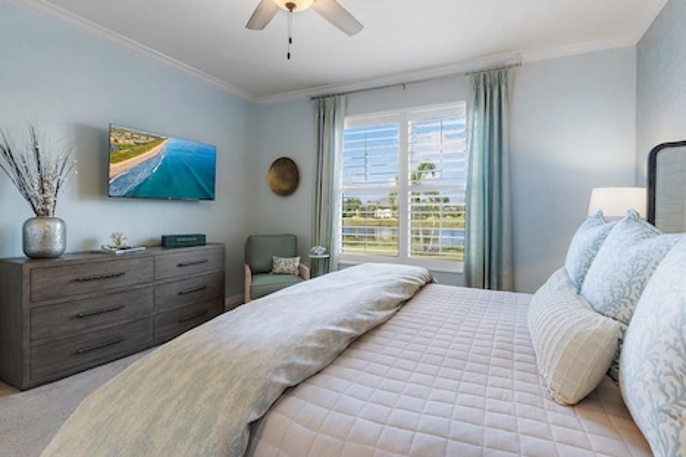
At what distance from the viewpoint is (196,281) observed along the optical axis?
3242mm

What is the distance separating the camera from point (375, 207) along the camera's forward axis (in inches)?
147

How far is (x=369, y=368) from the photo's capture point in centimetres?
106

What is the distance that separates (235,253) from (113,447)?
11.3 feet

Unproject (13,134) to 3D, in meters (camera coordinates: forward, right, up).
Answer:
(2.48, -2.31, 0.68)

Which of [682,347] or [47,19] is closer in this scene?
[682,347]

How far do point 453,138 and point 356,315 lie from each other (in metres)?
2.57

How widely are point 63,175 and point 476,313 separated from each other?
3.17m

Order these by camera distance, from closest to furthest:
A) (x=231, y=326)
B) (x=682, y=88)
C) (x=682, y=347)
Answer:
(x=682, y=347)
(x=231, y=326)
(x=682, y=88)

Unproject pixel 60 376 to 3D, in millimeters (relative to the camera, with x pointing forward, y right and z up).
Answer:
(2397, -1842, -966)

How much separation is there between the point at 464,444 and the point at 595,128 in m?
3.05

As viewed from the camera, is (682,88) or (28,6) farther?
(28,6)

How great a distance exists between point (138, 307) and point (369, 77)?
309cm

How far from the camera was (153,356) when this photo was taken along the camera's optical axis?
1.15m

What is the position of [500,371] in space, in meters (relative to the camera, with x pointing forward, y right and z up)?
(1.01, 0.51, -0.45)

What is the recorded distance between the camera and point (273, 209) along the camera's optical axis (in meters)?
4.35

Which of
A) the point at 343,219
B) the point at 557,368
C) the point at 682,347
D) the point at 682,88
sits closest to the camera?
the point at 682,347

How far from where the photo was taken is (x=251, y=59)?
318 cm

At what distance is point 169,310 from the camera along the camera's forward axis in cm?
302

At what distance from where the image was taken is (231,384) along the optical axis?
0.93 meters

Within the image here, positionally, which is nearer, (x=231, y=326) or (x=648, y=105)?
(x=231, y=326)

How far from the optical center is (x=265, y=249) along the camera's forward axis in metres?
3.88

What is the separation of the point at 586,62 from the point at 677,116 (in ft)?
3.77
